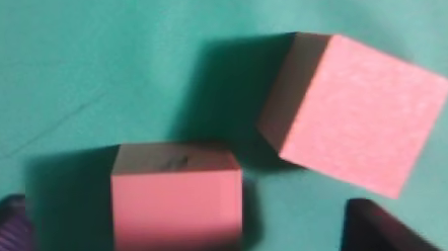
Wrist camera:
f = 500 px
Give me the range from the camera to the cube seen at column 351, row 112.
11.5 cm or so.
